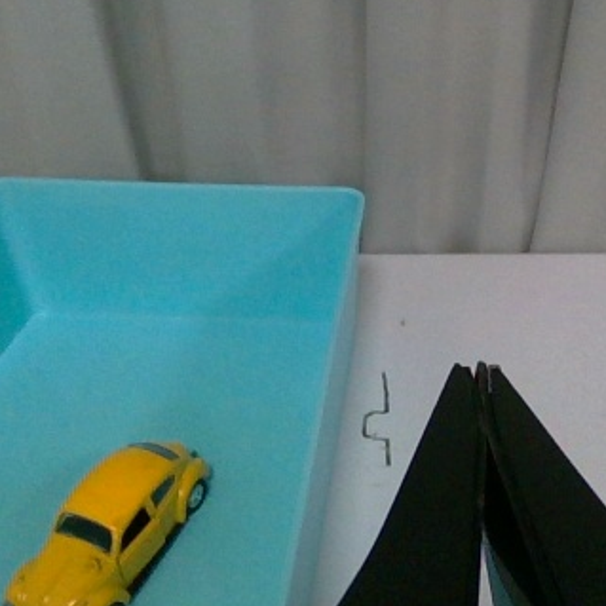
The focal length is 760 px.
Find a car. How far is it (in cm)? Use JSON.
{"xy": [65, 603], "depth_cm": 30.8}
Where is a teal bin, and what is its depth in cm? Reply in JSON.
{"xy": [71, 321], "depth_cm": 50.9}
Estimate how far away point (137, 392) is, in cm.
45.5
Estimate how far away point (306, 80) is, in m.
0.493
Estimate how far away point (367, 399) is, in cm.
45.3
